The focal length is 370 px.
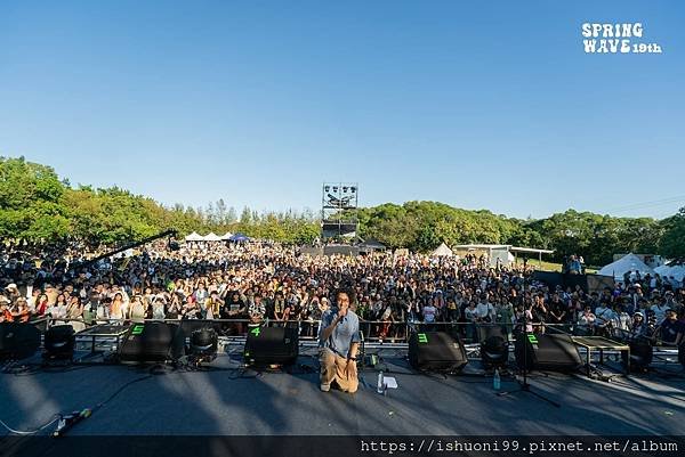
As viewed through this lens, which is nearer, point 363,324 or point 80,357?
point 80,357

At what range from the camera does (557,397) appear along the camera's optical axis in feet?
17.7

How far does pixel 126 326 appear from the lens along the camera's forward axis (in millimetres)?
7457

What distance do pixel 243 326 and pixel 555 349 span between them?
6.82m

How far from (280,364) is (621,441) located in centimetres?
468

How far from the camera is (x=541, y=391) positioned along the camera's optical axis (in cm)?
561

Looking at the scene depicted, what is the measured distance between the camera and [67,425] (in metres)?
4.16

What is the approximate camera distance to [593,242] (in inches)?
2303

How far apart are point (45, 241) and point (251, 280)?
38.4m

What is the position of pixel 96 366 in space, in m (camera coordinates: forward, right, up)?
(6.31, -4.19, -2.35)

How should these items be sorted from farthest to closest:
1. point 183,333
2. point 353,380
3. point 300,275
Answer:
point 300,275 → point 183,333 → point 353,380

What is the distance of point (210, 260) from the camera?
2791 cm

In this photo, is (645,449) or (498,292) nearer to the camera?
(645,449)

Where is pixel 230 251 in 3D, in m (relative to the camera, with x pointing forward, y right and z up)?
(42.59, -12.92, -2.62)

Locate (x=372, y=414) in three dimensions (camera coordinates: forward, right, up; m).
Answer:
(4.69, 0.38, -2.36)

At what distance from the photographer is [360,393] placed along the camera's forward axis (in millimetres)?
5371

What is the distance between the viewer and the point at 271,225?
2955 inches

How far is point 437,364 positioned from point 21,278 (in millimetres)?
18148

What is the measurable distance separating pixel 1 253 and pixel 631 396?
34.1m

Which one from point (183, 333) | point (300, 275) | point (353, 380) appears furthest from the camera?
point (300, 275)

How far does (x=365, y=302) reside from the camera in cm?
1072

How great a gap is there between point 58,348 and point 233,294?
13.9 feet

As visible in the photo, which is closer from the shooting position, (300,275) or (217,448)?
(217,448)
